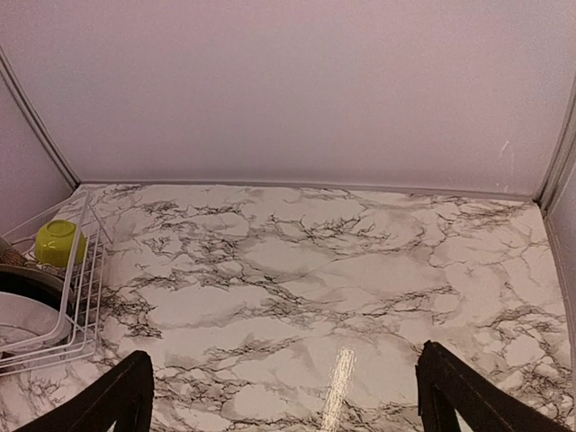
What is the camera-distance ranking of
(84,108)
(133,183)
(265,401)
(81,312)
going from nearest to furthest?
(265,401)
(81,312)
(84,108)
(133,183)

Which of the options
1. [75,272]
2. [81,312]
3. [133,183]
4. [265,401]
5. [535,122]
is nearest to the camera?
[265,401]

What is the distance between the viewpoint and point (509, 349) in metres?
0.28

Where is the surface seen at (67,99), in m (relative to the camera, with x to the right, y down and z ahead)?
(-0.509, -0.274, 0.590)

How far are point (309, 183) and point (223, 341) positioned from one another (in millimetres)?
323

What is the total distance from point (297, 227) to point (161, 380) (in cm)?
30.6

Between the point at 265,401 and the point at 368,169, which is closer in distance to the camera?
the point at 265,401

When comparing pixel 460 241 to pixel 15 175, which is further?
pixel 15 175

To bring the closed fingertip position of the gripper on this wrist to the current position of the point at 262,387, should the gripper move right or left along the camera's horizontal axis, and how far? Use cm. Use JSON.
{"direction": "left", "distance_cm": 2.2}

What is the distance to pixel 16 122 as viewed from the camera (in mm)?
615

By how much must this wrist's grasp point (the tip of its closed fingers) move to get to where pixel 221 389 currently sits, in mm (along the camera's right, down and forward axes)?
(-72, 162, 240)

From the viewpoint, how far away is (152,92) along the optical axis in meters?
0.52

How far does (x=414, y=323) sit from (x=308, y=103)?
35.0 centimetres

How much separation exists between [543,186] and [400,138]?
11.11 inches

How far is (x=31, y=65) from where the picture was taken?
0.53m

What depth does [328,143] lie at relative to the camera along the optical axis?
0.51 meters

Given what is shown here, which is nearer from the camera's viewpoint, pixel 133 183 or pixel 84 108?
pixel 84 108

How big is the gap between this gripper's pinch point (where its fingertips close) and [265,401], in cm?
27.6

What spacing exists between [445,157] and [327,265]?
262mm

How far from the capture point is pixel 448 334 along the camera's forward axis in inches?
12.50

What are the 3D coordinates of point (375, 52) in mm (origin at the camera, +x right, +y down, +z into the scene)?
(129, -218, 368)

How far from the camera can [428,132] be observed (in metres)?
0.43

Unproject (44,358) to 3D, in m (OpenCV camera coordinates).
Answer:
(-0.414, 0.254, 0.394)

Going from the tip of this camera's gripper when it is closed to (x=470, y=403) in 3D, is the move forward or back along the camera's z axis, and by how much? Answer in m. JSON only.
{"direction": "back", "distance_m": 0.034}

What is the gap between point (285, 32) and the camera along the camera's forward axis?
1.259 ft

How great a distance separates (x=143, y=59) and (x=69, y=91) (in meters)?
0.27

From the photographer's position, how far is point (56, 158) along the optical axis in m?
0.75
